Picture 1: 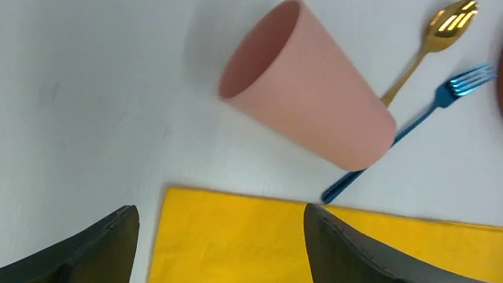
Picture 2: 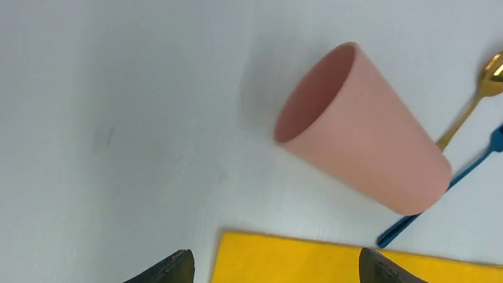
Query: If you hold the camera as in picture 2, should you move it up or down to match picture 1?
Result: down
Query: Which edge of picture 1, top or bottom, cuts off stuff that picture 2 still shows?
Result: top
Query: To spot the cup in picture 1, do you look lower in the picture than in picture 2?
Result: no
